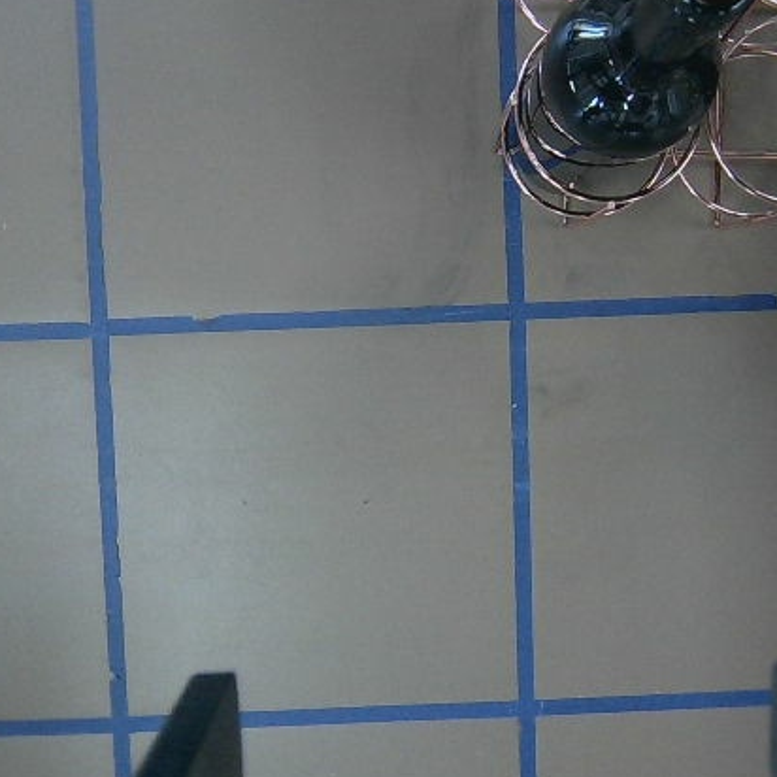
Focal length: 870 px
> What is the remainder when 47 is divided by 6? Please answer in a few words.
The remainder is 5.
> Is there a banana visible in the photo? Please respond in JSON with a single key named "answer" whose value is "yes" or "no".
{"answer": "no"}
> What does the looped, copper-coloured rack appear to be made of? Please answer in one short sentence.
The rack appears to be made of metal wire.
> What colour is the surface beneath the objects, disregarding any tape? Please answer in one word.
Grey
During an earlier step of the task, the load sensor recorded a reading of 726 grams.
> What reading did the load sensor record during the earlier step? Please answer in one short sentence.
The load sensor recorded a reading of 726 grams.
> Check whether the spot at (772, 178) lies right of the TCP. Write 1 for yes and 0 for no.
1
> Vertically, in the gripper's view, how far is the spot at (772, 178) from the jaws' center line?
Up: 13.5 centimeters.
